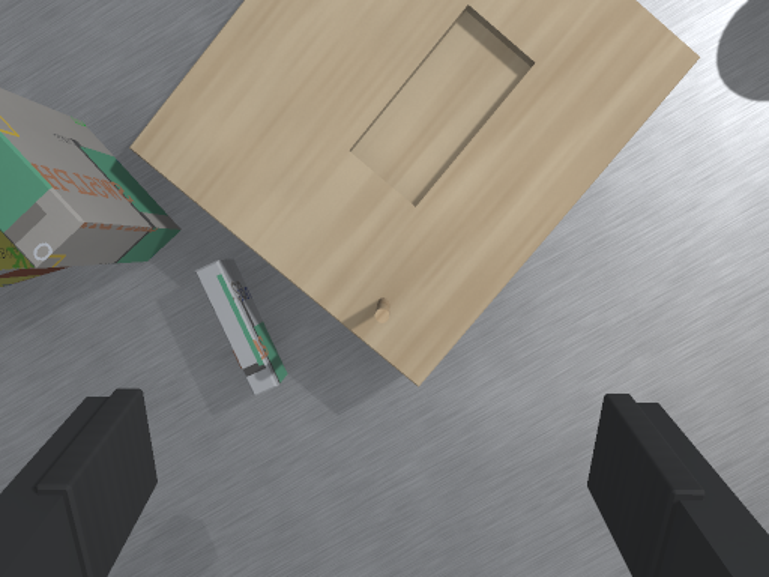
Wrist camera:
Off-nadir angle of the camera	4 deg
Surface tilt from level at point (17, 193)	0 deg
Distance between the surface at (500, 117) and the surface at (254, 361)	12 cm
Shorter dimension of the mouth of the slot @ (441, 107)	3 cm
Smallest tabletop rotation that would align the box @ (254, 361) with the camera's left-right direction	66 deg
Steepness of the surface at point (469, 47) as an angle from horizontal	0 deg
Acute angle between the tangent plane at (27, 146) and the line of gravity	0 deg
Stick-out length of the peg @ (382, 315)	3 cm
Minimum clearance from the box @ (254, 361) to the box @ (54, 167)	2 cm
